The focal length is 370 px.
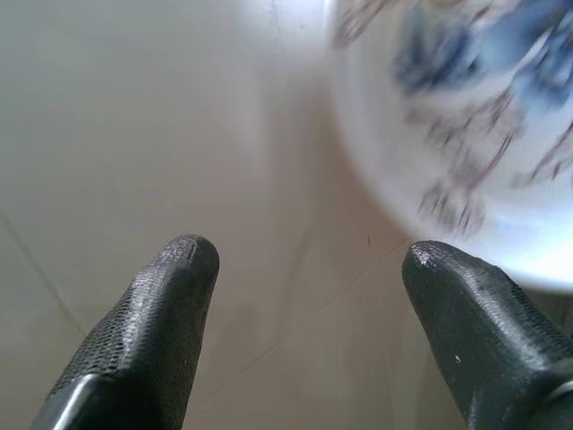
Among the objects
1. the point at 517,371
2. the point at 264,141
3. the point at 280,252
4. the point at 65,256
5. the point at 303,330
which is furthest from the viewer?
the point at 303,330

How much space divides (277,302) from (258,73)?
146mm

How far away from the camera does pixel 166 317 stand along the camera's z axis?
0.065 metres

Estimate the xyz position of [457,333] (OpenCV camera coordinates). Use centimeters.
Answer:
(3.4, 2.4, 7.3)

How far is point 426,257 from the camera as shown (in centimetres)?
8.9

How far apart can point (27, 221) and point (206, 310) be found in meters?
0.103

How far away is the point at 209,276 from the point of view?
0.296 ft

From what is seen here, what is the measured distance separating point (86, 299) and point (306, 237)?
0.135m

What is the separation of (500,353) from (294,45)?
187mm

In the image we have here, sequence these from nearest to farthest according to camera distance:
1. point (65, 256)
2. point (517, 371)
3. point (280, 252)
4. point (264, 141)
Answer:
point (517, 371) < point (65, 256) < point (264, 141) < point (280, 252)

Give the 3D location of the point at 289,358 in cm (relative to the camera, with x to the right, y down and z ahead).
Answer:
(0.1, 10.7, 27.1)

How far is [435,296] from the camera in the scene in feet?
0.276

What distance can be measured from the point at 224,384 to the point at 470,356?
0.199 metres

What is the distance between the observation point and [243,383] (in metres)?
0.245

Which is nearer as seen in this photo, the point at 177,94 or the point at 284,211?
the point at 177,94

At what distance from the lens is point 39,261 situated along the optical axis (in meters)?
0.151

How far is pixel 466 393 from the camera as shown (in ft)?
0.230

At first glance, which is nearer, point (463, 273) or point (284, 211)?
point (463, 273)

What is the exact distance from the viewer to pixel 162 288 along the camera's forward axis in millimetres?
70

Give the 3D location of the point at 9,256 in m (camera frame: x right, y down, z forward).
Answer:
(-0.112, 0.017, 0.144)

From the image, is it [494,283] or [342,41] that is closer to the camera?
[494,283]

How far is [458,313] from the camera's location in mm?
73
